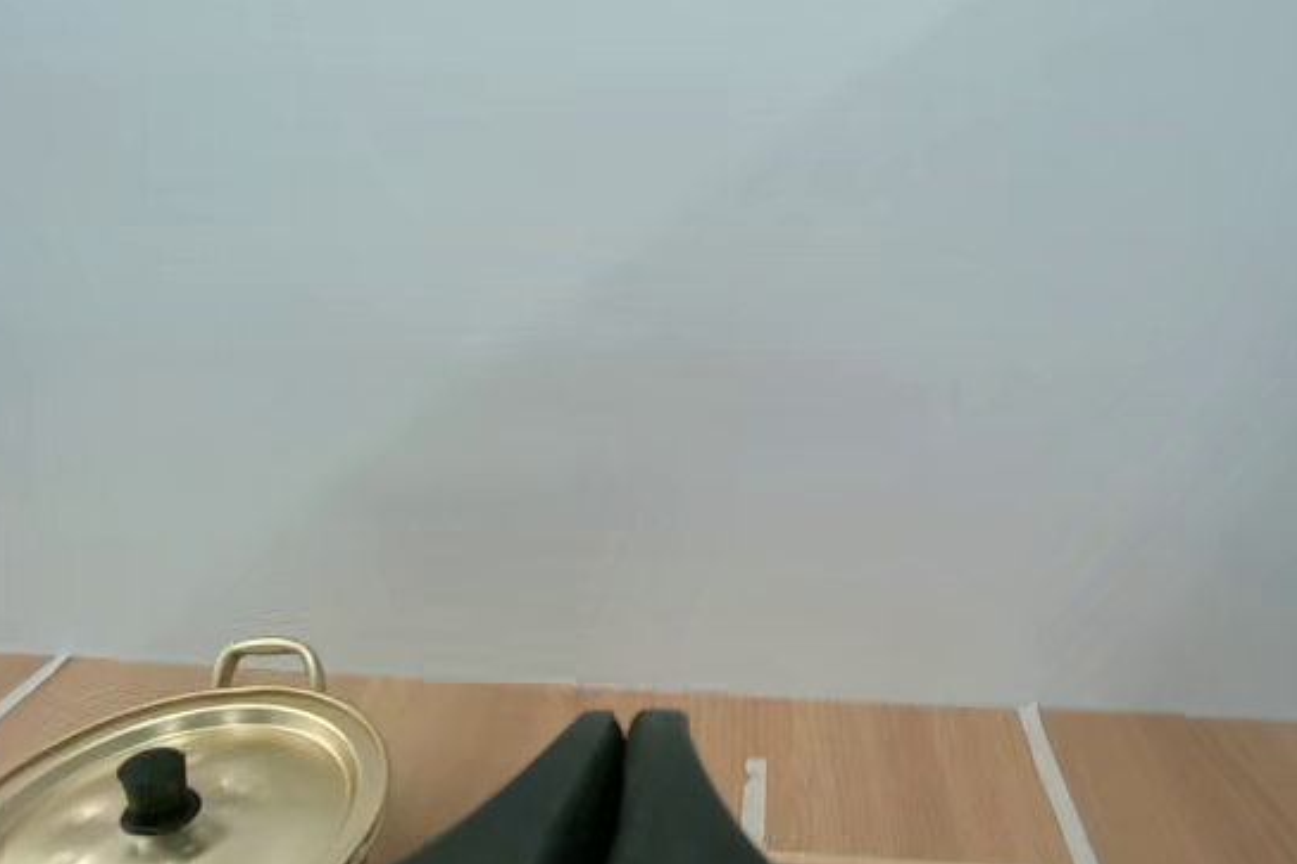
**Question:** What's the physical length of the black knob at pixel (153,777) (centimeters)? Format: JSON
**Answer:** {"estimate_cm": 3.3}

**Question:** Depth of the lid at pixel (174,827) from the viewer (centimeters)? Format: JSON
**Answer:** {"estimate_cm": 35.8}

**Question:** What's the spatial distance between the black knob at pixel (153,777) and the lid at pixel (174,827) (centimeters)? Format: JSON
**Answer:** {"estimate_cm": 2.2}

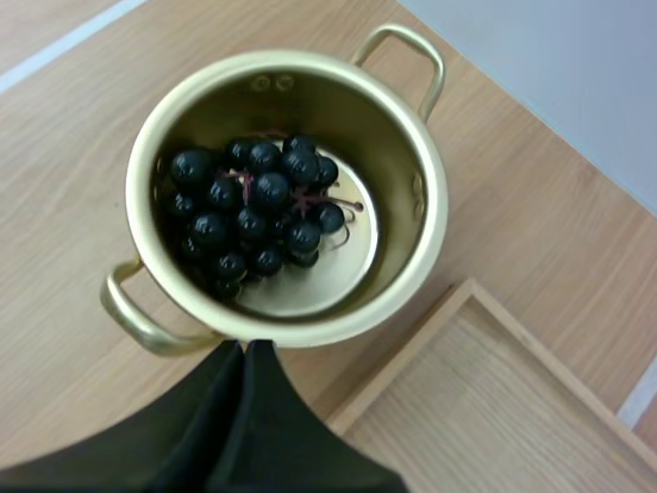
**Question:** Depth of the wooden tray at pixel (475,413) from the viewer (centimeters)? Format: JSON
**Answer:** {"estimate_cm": 26.8}

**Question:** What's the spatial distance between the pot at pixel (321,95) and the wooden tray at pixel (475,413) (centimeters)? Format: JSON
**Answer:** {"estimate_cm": 20.8}

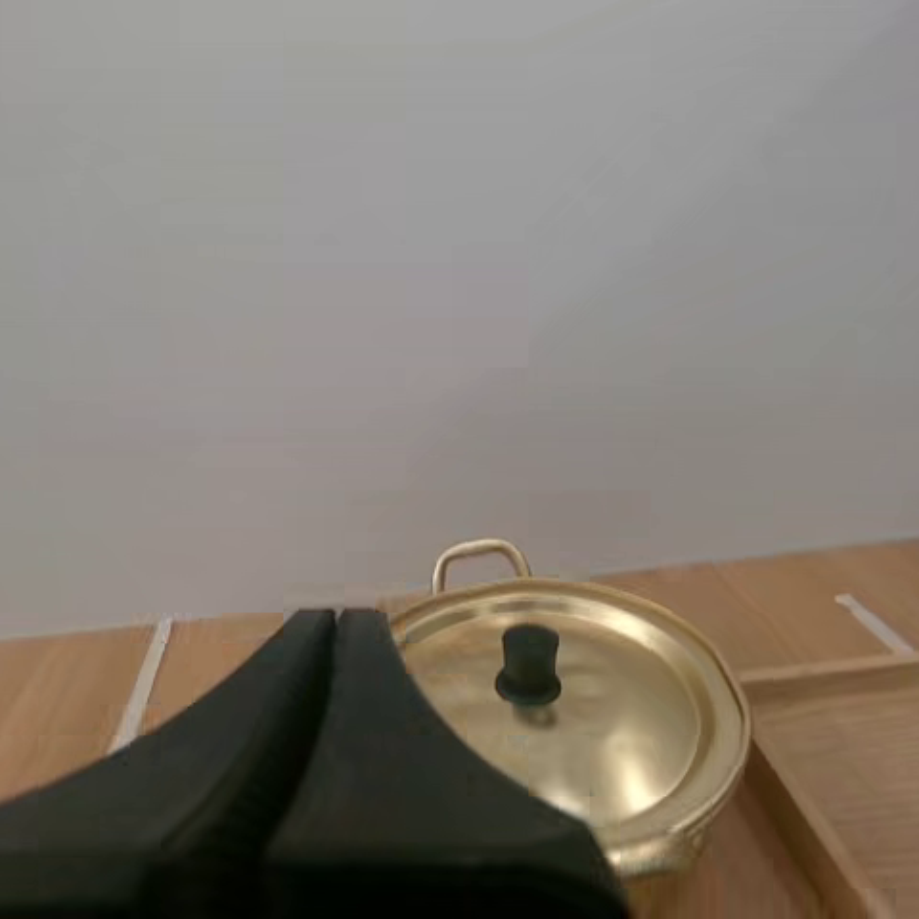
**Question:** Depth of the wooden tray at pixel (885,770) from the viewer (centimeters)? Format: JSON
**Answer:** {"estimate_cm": 33.7}

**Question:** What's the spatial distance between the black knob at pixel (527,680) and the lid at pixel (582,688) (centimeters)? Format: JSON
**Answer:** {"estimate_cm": 2.6}

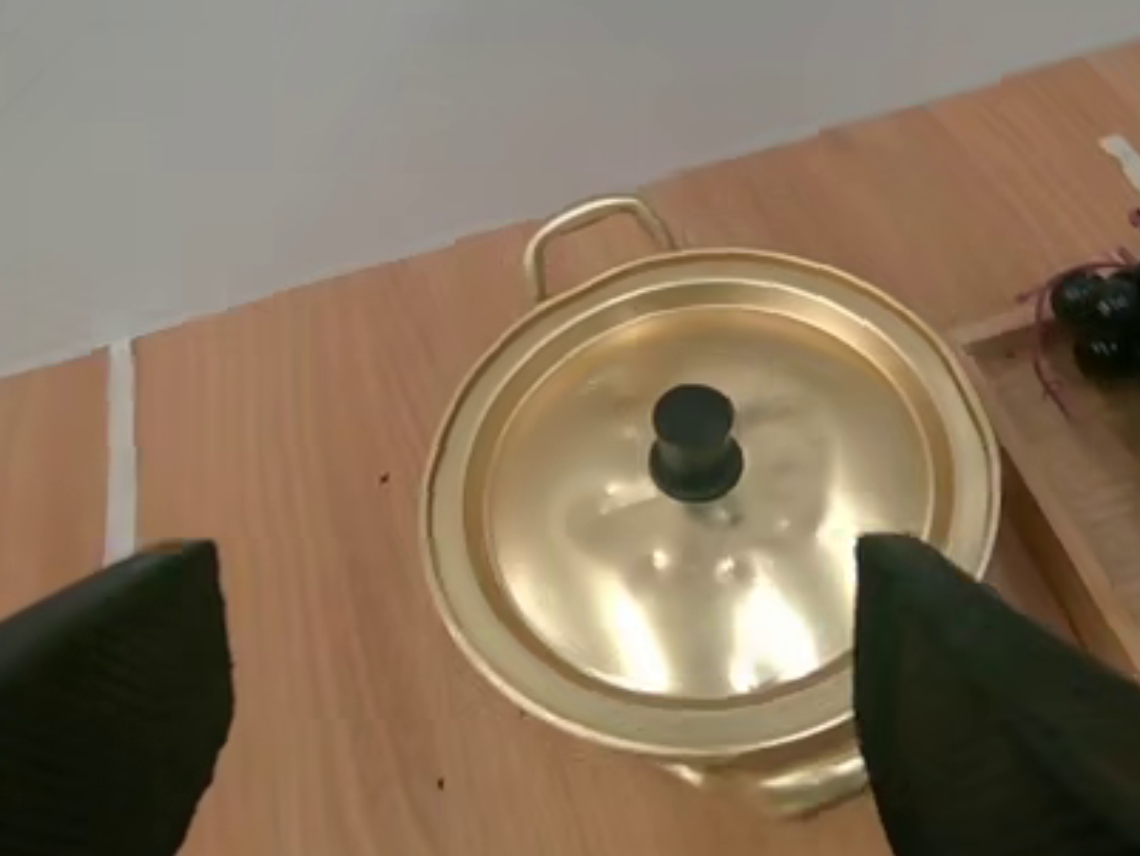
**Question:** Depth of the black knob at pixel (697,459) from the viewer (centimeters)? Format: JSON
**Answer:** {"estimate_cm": 30.7}

